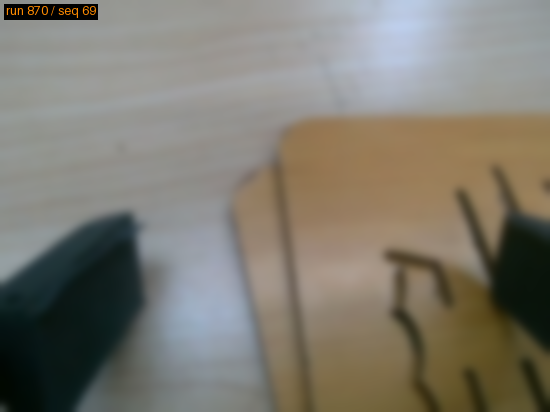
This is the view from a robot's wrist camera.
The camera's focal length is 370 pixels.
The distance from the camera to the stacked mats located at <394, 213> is 0.107 m.
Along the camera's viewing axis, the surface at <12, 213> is 0.106 m out.
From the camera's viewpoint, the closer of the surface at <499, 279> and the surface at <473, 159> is the surface at <499, 279>.
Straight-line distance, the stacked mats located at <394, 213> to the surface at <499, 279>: 0.031 m.
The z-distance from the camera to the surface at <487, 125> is 0.126 m.
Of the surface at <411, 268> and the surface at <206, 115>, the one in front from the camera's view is the surface at <411, 268>.
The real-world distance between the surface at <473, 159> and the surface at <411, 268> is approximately 0.046 m.
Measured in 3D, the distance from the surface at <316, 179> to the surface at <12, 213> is 0.088 m.
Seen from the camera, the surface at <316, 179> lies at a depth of 0.110 m.
